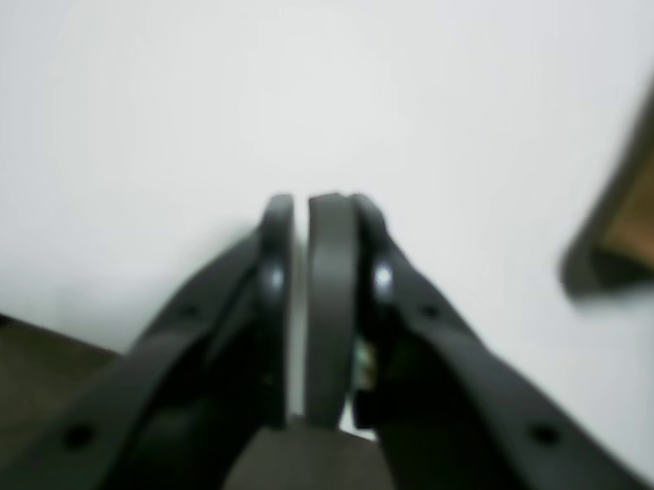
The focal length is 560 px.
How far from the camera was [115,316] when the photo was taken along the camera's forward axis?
0.162 m

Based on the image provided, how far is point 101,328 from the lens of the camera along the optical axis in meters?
0.164

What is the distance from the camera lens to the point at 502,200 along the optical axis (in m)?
0.147

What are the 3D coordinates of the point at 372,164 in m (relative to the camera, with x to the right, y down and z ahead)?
(0.011, -0.020, 0.143)

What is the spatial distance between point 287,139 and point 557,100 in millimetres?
66

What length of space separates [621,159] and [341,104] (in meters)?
0.071

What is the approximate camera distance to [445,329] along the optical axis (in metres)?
0.084

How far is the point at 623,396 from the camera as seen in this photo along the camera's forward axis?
17.0cm

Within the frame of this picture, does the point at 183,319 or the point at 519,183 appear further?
the point at 519,183

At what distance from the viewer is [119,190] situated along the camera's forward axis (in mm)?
148

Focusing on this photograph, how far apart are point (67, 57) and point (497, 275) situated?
12.4 centimetres

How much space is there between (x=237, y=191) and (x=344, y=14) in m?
0.051

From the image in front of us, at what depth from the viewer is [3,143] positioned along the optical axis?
144 mm

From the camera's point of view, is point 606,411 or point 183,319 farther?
point 606,411

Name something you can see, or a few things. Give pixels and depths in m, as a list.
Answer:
- white desk (60, 62): 0.135 m

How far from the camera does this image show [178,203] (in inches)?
5.86

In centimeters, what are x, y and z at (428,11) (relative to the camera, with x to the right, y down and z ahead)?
(2.3, -5.3, 12.9)
